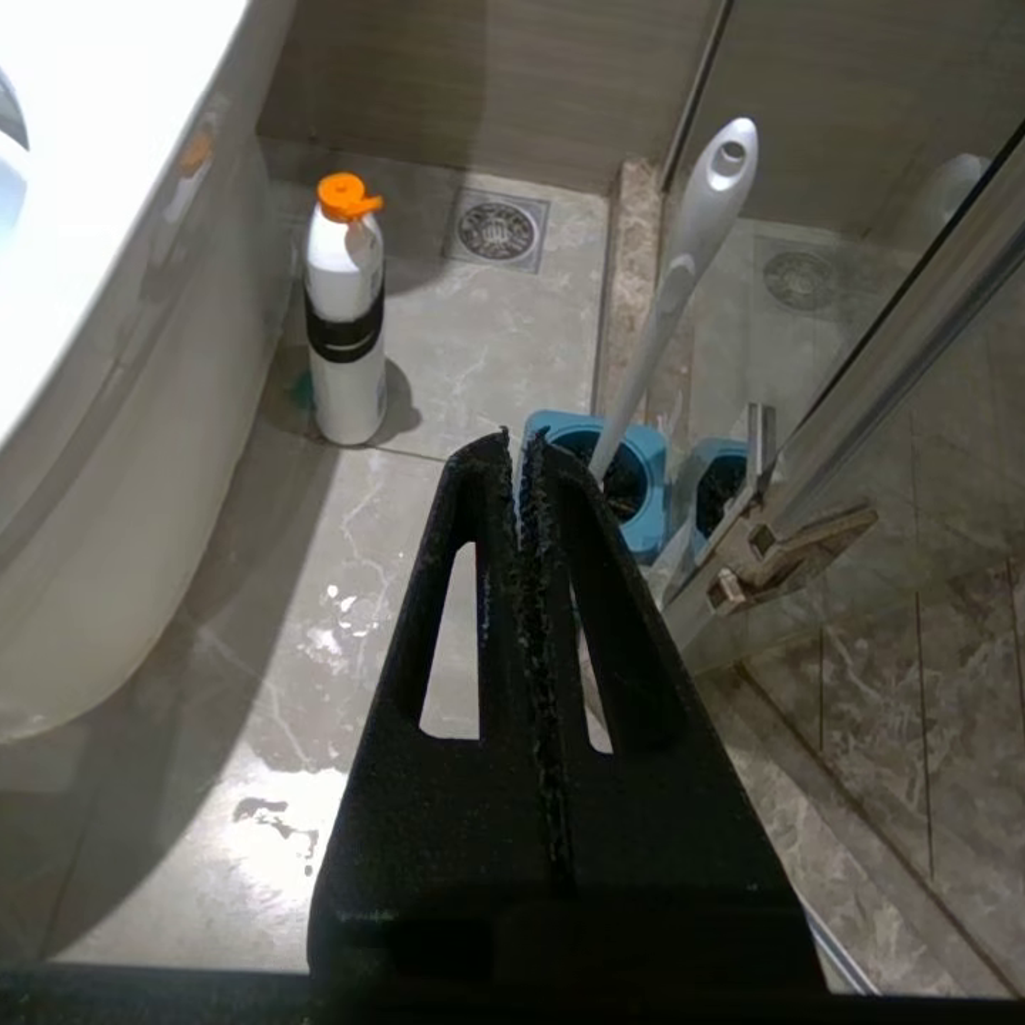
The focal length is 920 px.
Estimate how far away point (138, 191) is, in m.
0.422
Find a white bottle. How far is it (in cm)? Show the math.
Pixel: (345, 322)
Opposite edges: (307, 309), (385, 308)
Size in pixels = sqrt((385 - 307)^2 + (309 - 308)^2) = 78 px
Real size: about 5.8 cm
Distance = focal length * real size / size in pixels = 920 * 5.8 / 78 = 68.4 cm
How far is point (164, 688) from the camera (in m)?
0.727
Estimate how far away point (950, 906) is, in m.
0.656
